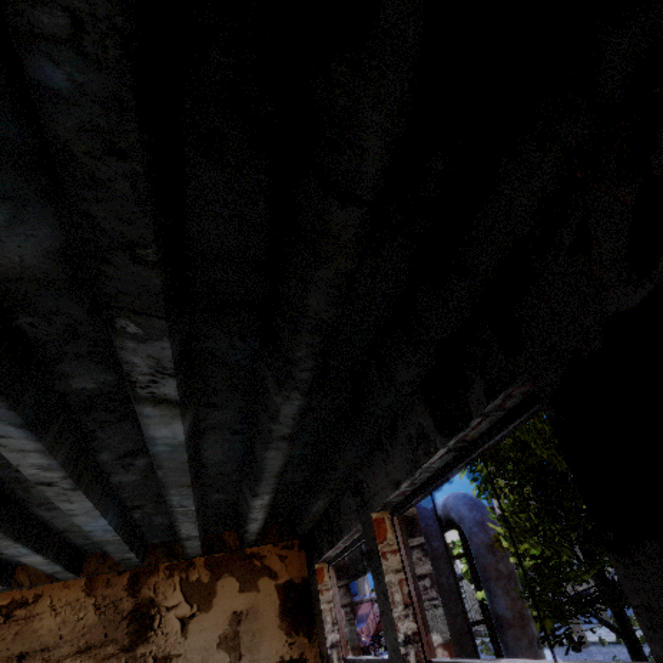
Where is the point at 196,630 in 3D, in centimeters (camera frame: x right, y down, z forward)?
(-123, 279, 418)

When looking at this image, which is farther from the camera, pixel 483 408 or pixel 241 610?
pixel 241 610

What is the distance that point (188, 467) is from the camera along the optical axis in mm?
2395

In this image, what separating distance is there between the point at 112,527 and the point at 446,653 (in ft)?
7.33

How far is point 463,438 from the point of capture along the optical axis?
5.91ft

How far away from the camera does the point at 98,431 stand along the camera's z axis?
7.34 feet

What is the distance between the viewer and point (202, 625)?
4.21m

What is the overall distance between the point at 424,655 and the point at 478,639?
45452 mm

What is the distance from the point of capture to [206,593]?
4.36 m

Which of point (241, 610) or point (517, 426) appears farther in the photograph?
point (241, 610)

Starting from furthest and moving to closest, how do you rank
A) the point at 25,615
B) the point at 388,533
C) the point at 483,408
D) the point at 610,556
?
the point at 25,615 > the point at 388,533 > the point at 483,408 > the point at 610,556

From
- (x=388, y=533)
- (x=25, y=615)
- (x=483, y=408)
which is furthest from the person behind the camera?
(x=25, y=615)

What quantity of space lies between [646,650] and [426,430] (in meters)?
24.4

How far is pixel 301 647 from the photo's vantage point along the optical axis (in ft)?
13.9

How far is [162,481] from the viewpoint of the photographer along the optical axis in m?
2.50

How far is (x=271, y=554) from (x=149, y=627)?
1.22 metres

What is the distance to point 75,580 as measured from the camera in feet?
13.9

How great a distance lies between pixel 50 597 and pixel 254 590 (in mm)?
1775

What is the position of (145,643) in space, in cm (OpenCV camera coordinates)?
(-165, 280, 406)

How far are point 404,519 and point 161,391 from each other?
1764mm

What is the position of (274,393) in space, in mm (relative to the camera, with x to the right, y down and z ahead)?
(-231, 263, 1905)

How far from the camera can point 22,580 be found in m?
4.08

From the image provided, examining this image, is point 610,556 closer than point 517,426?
Yes
